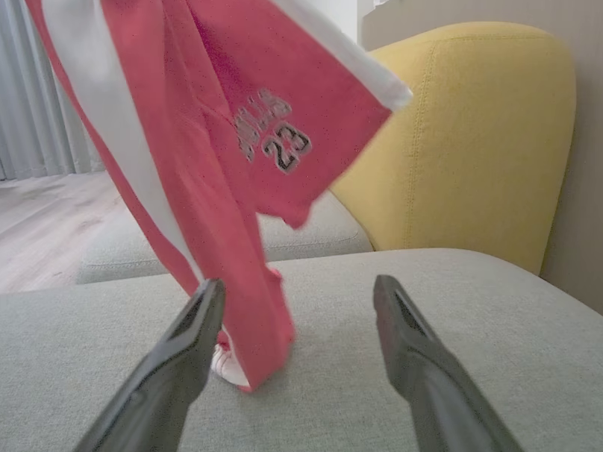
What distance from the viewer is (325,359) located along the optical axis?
299mm

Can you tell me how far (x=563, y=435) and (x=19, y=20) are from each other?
4.24 metres

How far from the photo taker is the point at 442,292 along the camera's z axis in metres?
0.40

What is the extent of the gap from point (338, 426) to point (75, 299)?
1.114 feet

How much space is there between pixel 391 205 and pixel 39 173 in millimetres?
3825

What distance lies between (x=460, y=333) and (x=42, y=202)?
286.1cm

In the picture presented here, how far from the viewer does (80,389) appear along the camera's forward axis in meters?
0.27

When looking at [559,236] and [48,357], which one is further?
[559,236]

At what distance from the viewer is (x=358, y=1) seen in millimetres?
1726

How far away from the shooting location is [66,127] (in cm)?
336.5

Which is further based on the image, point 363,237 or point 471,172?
point 363,237

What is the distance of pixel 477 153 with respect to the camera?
2.011 feet

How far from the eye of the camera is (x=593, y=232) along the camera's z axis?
2.087 feet

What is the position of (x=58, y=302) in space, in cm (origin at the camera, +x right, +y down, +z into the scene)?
(-27.9, 8.7, 40.7)

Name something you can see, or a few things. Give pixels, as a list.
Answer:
- red garment (203, 147)

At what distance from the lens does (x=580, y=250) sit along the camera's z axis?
2.159ft

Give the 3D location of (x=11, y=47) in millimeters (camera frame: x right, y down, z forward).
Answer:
(-2460, -1521, 3125)

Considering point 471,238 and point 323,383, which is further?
point 471,238
